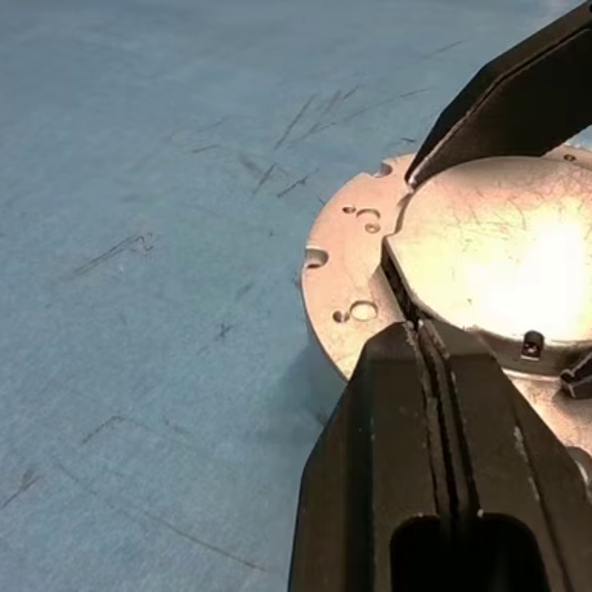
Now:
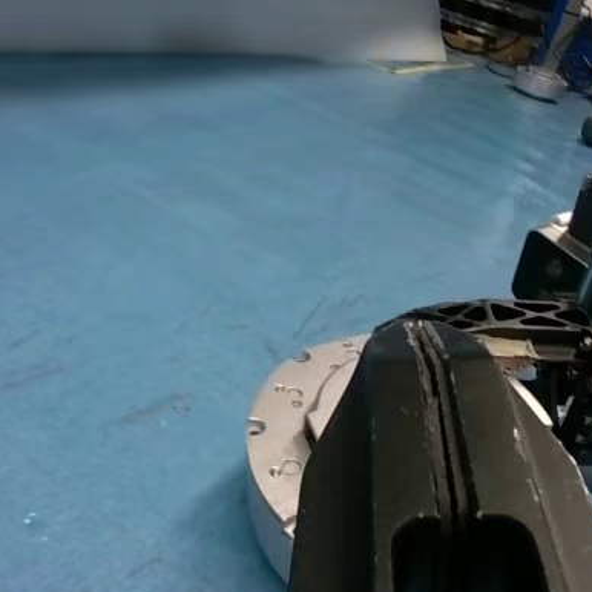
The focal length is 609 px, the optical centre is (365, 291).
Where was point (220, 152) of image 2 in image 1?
out of view
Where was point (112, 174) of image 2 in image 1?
[53, 29]
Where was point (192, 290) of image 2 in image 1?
[149, 123]
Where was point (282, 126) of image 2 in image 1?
out of view
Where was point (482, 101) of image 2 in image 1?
out of view
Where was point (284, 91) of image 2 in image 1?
out of view
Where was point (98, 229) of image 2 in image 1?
[38, 87]
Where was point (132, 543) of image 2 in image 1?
[87, 404]
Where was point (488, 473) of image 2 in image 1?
on the gripper
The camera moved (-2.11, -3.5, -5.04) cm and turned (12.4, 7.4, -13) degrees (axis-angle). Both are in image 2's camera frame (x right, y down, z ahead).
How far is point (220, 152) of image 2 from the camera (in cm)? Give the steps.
Same point in image 1: out of view, so can't triangulate
Estimated depth ≈ 42.7 cm
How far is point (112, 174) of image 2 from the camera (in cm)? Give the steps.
Same point in image 1: (53, 29)
Lens distortion: too large to triangulate
Estimated depth ≈ 36.0 cm
